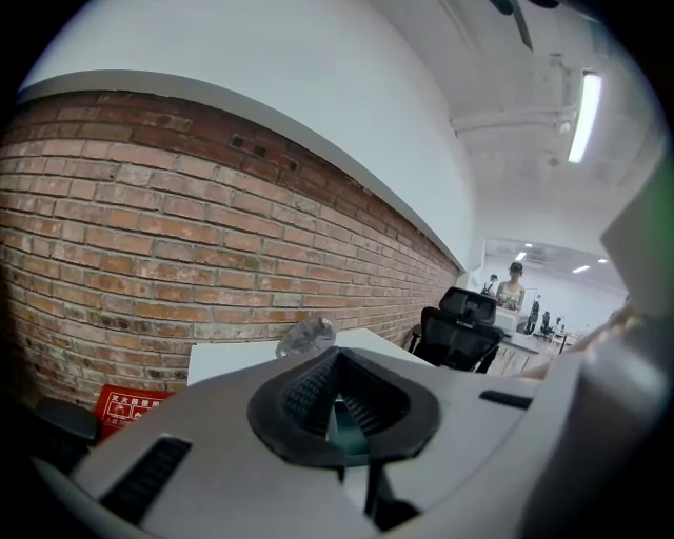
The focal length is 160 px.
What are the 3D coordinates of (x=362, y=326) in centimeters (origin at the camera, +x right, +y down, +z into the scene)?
(14.6, 33.2, 87.9)

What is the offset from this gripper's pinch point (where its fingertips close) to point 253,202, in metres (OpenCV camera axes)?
(-0.264, -0.257, 0.321)

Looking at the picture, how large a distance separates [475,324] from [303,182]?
42.51 inches

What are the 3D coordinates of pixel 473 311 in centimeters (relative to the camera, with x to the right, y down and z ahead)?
(72.5, 22.4, 68.2)

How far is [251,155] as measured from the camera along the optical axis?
391 millimetres

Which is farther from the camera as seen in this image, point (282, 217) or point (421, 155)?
point (421, 155)

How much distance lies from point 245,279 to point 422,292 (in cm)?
144.4

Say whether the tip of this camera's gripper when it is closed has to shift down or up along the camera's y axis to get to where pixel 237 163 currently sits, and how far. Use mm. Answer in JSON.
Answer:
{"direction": "up", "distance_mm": 367}

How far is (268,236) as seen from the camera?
1.577 ft

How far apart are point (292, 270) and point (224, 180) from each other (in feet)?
1.18

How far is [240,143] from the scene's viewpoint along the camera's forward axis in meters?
0.36

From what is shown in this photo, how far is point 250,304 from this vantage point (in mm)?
479

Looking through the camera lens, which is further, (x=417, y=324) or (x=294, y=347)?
(x=417, y=324)

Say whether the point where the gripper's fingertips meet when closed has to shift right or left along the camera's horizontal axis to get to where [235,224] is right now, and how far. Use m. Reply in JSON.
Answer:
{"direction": "left", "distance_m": 0.308}

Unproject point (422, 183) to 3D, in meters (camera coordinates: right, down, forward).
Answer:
(0.490, -0.493, 0.785)

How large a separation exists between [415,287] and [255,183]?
1.29 metres

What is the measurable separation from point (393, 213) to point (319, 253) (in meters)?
0.54

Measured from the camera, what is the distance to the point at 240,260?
44.0cm

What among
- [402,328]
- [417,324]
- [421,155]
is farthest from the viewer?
[417,324]

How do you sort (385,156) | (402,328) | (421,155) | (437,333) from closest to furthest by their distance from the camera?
(385,156) < (421,155) < (437,333) < (402,328)

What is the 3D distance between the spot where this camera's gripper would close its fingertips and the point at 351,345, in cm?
60.7

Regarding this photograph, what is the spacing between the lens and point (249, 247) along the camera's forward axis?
450 millimetres

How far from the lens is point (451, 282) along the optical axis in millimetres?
2160

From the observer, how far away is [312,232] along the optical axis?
576mm

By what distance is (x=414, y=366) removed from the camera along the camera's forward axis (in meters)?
0.08

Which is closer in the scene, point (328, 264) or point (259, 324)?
point (259, 324)

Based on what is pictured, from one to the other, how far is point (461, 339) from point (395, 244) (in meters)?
0.73
